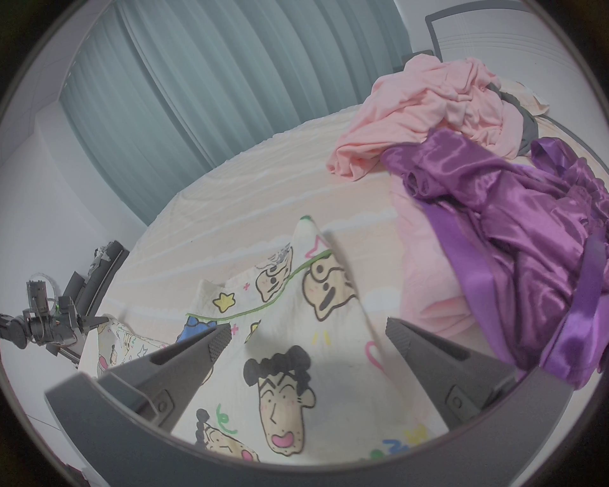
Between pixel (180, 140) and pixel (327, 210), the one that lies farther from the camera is pixel (180, 140).
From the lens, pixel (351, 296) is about 0.101 m away.
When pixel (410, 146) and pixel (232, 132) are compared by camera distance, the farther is pixel (232, 132).
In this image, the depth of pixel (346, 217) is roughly 0.158 m.
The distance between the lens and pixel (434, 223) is 0.088 m.
